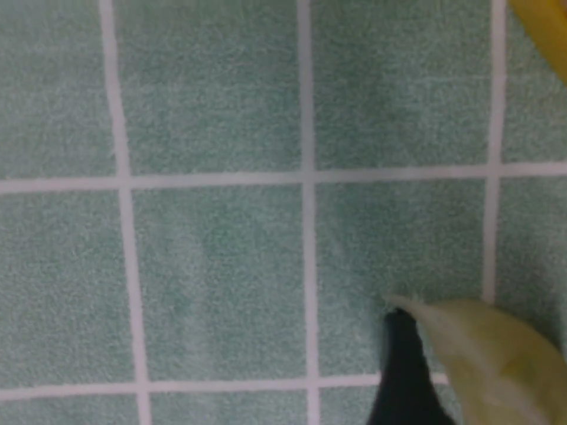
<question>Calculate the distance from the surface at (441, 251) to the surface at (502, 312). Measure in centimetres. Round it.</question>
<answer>2cm</answer>
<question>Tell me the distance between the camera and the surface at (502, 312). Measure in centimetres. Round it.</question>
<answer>12cm</answer>
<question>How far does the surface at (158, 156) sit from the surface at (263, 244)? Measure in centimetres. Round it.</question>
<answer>3cm</answer>
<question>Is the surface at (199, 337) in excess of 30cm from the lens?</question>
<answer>no</answer>
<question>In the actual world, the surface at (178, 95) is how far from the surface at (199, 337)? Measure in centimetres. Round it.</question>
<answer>6cm</answer>
